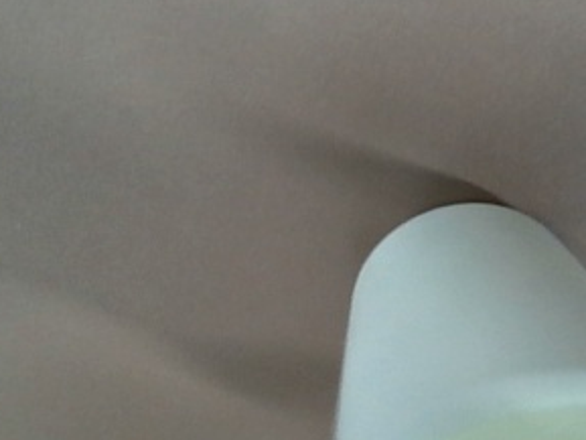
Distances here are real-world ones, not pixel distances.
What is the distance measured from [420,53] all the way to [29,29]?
94 mm

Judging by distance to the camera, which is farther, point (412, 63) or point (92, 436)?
point (92, 436)

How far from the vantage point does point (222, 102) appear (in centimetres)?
19.9

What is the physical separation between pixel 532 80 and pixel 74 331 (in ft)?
0.460

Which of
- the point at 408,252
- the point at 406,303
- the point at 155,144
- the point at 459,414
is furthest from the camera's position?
the point at 155,144

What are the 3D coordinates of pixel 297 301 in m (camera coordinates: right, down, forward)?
(0.002, 0.022, 0.215)

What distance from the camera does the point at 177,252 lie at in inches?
8.43

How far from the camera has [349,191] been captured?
0.666ft

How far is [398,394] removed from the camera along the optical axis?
0.134m

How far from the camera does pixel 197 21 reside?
0.633ft

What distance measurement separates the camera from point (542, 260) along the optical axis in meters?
0.166

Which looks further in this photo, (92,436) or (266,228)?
(92,436)

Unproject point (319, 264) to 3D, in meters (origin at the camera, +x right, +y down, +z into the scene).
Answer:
(0.008, 0.012, 0.211)

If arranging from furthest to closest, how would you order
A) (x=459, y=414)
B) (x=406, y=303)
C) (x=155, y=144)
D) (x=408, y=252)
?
(x=155, y=144) > (x=408, y=252) > (x=406, y=303) > (x=459, y=414)

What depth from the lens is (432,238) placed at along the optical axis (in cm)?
18.4

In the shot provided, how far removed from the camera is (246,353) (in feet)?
0.729

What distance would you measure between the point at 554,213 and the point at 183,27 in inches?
4.10

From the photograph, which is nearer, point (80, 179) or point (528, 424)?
point (528, 424)

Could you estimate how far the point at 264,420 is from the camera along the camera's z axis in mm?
229

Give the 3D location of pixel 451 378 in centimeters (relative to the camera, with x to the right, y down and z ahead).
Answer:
(2.6, 2.6, 12.8)

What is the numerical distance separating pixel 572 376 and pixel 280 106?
0.105m

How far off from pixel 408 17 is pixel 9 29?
9.6 centimetres
